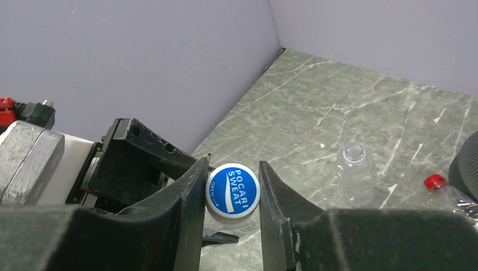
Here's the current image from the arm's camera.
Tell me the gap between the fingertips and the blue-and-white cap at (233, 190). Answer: 3.0 centimeters
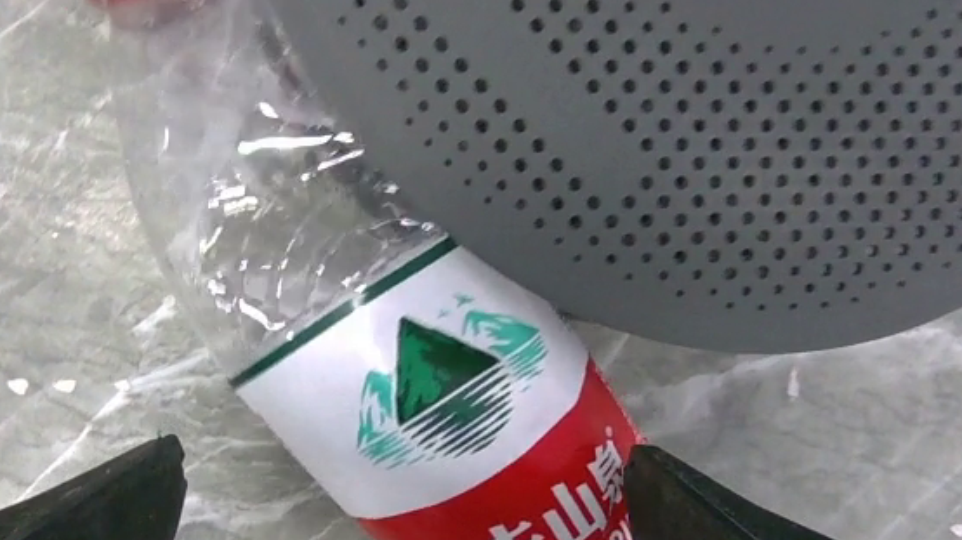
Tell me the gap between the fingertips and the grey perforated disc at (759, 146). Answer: 8.8 centimeters
